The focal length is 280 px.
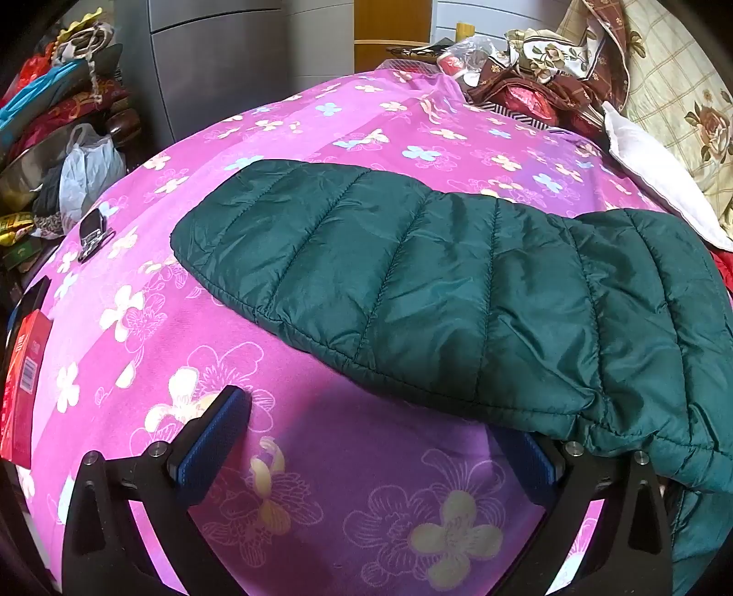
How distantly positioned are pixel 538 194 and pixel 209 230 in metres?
0.281

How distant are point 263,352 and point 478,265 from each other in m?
0.108

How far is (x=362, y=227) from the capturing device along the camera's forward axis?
14.0cm

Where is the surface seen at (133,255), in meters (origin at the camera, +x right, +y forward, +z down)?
(-0.191, 0.170, -0.043)

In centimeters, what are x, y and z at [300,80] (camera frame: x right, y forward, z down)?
(-33.8, 106.7, -115.9)

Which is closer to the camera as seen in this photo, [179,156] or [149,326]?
[149,326]

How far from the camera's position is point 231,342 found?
4.97 inches

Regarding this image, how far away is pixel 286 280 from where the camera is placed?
0.122 metres

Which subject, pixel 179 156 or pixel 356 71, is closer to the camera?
pixel 179 156

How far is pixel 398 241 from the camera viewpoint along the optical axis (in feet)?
0.446

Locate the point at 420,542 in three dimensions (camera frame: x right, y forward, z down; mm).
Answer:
(20, 77, 88)

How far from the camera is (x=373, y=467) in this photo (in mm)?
96

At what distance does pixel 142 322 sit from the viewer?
13.1cm

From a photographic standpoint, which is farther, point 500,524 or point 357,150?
point 357,150

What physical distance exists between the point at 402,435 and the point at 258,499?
0.210 feet

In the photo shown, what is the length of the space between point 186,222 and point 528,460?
216 millimetres

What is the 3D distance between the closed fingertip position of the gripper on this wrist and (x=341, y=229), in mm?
75

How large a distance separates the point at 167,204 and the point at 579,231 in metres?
0.331

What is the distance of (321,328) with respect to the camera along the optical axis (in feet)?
0.369

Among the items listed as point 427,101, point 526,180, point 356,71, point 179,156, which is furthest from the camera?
point 356,71

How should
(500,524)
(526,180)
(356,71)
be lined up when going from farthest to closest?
1. (356,71)
2. (526,180)
3. (500,524)

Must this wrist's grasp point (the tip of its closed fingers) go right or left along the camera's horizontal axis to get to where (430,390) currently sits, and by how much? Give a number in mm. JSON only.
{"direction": "right", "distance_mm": 23}

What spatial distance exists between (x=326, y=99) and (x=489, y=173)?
284 millimetres

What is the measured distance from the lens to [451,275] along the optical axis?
11.9cm

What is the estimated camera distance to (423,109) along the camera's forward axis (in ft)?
1.073

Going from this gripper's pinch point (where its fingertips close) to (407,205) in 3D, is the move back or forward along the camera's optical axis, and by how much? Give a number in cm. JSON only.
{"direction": "forward", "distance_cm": 2.5}

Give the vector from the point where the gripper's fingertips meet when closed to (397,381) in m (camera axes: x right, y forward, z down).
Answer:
(0.011, -0.031, -0.008)
